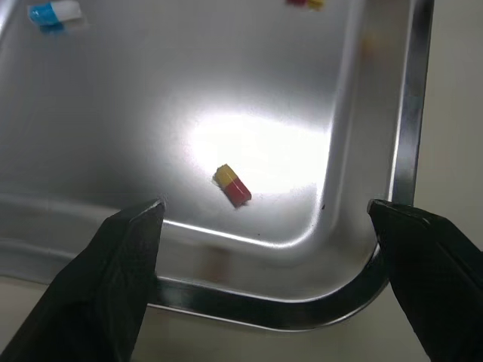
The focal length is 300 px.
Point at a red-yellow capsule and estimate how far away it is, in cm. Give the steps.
Location: (233, 185)
Endpoints: (217, 168), (246, 204)
Span in pixels = sqrt((246 - 217)^2 + (204 - 168)^2) = 46 px
Real span ≈ 2.0 cm
Depth = focal length * real span / span in pixels = 300 * 2.0 / 46 = 13.0 cm
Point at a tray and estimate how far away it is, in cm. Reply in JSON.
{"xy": [404, 136], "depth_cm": 11.5}
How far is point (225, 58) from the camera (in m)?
0.143
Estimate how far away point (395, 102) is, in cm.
12.0
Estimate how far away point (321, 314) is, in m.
0.096
